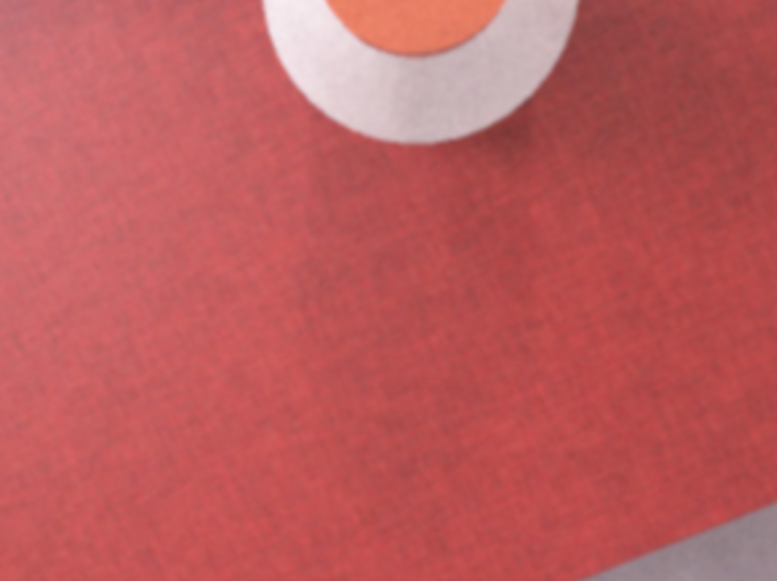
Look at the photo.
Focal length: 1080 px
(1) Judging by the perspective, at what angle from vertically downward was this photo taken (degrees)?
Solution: 8
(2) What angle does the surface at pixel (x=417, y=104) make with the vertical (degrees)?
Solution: 28
